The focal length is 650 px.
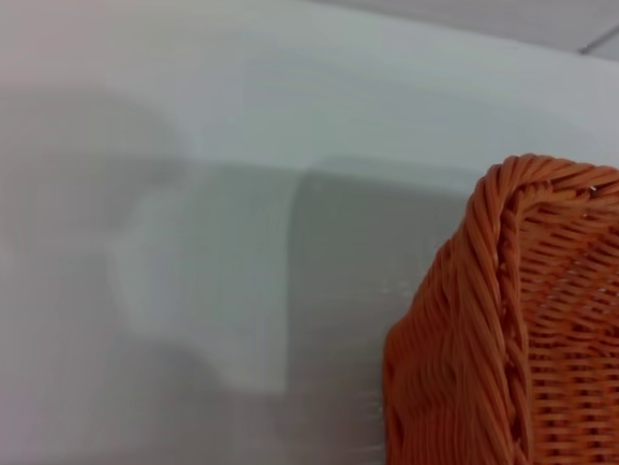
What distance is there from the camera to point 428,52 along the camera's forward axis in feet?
1.176

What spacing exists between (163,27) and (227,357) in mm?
150

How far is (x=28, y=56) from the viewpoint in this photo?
0.266m

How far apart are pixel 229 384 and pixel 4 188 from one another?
114 mm

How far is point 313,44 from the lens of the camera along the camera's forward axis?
0.330 m

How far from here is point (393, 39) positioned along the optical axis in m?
0.350

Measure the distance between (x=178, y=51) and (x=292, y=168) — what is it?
7.3 cm

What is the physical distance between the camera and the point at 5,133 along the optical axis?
0.254 meters

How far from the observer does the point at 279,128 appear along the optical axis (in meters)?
0.308

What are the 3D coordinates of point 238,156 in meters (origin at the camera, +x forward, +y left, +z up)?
(0.294, 0.032, 0.034)

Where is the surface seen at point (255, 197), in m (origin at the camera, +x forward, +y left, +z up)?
(0.291, 0.024, 0.016)

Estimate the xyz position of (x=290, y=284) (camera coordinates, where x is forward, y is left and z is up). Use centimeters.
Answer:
(28.5, 0.8, -2.3)

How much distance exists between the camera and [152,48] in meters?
0.292

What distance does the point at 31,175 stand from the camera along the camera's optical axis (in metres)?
0.253

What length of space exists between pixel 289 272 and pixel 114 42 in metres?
0.125

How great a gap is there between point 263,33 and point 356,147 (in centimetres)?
7.1

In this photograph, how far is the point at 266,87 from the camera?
312 mm
